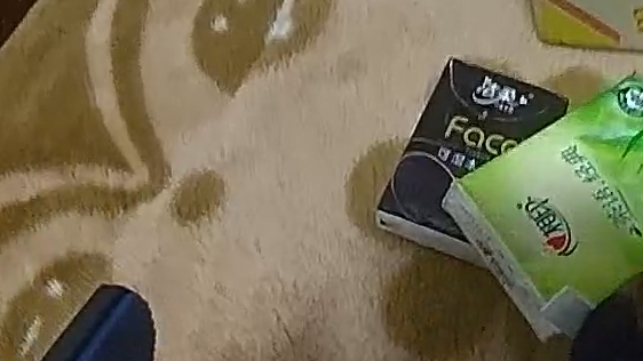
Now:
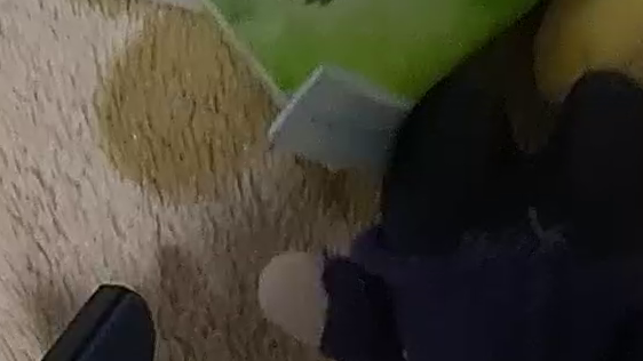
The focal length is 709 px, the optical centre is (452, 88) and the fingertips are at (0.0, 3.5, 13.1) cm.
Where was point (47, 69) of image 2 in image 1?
[342, 274]
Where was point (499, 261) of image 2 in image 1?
out of view
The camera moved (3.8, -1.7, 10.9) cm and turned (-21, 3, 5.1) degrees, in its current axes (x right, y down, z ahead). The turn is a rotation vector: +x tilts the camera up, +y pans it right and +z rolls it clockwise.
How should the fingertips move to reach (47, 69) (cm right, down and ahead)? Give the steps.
Same point in image 1: (342, 274)
Lens distortion: too large to triangulate
Depth by eye ≈ 13.6 cm
Right of the camera ≈ -8.8 cm
Down from the camera ≈ -0.4 cm
Offset = (right, down, depth) - fingertips = (-8.8, -0.4, 13.6) - (0.0, 3.5, 13.1) = (-8.8, -3.9, 0.5) cm
If I closed now, would that point be between the fingertips? no
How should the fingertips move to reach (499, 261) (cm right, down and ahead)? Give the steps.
Same point in image 1: out of view, so can't triangulate
Depth by eye ≈ 8.3 cm
Right of the camera = (x - centre x) * depth / focal length = (499 - 452) * 8.3 / 709 = 0.6 cm
Down from the camera = (y - centre y) * depth / focal length = (261 - 88) * 8.3 / 709 = 2.0 cm
Offset = (right, down, depth) - fingertips = (0.6, 2.0, 8.3) - (0.0, 3.5, 13.1) = (0.6, -1.5, -4.8) cm
If I closed now, would that point be between the fingertips? no
